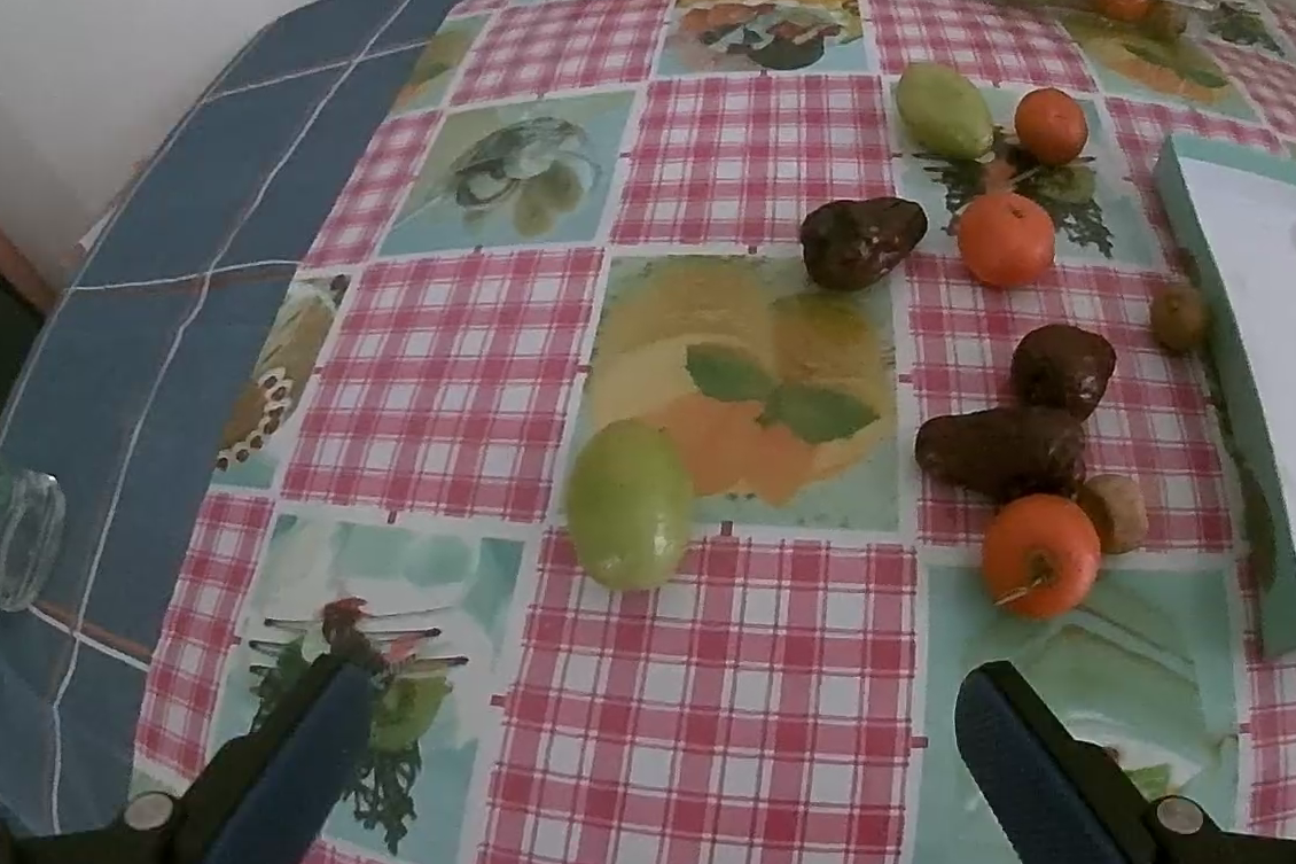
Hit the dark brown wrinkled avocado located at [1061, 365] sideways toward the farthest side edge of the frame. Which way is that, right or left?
Left.
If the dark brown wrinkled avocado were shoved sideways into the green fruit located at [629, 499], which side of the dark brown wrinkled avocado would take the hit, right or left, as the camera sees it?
Left.
